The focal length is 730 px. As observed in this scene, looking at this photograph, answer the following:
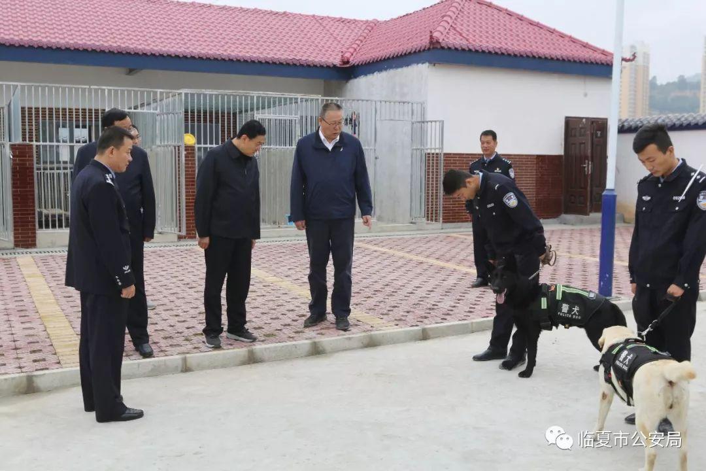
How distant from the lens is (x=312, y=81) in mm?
20031

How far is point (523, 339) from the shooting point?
589 centimetres

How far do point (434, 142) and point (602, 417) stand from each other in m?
12.9

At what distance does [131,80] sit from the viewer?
17.9m

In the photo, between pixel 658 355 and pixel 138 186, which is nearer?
pixel 658 355

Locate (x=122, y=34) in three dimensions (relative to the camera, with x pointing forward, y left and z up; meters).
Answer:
(17.67, 5.58, 4.85)

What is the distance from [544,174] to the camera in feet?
60.5

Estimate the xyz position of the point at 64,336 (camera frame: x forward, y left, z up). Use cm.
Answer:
(667, 264, -92)

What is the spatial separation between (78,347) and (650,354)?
4.67m

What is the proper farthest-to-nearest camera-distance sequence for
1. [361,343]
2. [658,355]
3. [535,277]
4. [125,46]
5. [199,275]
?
[125,46]
[199,275]
[361,343]
[535,277]
[658,355]

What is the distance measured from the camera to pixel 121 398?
15.7 ft

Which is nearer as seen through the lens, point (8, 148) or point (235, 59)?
point (8, 148)

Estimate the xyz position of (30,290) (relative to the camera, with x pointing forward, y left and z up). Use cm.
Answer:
(908, 401, -68)

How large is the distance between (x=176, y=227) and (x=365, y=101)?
5131 mm

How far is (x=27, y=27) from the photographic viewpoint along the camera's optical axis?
16.6m

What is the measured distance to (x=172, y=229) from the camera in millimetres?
14570

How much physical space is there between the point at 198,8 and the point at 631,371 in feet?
63.1

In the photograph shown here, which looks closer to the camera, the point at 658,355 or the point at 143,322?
the point at 658,355

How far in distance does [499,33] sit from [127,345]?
1436 centimetres

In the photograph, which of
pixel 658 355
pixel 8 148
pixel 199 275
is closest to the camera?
pixel 658 355

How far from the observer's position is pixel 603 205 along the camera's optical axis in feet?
28.0

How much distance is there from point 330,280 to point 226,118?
21.9ft

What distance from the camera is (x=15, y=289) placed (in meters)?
9.12
